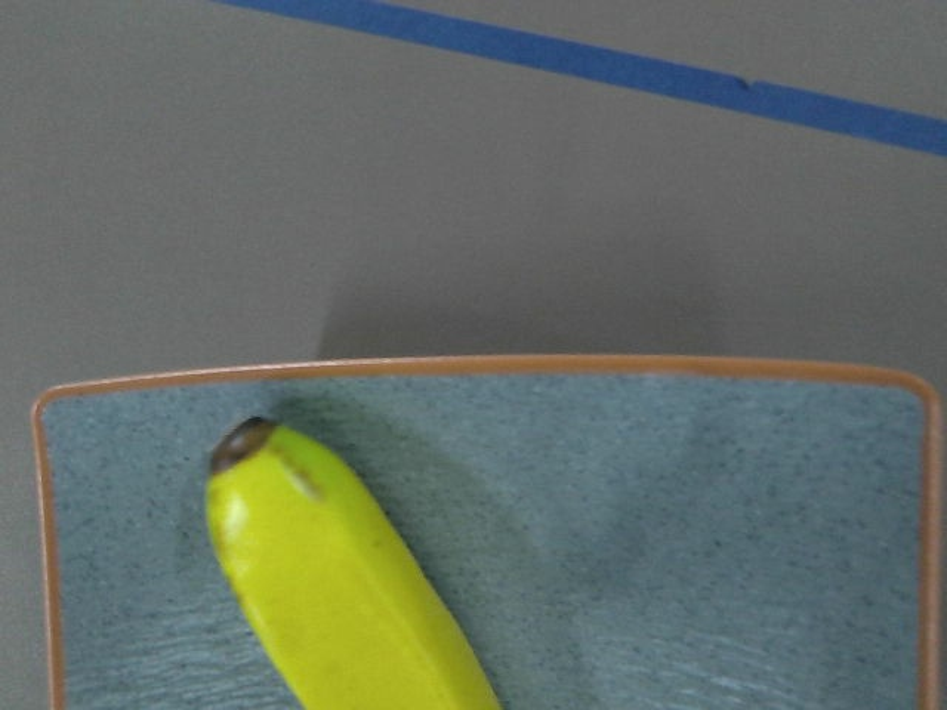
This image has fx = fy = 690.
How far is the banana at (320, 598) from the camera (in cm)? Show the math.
Actual size ≈ 4.1 cm
Edge pixels: (259, 639), (404, 544)
Size in pixels = √((404 - 259)² + (639 - 544)²) = 173 px
Distance from the camera = focal length · actual size / size in pixels = 690 · 4.1 / 173 = 16.4 cm
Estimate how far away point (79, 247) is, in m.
0.24
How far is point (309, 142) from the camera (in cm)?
22.7
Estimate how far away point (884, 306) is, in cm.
20.8
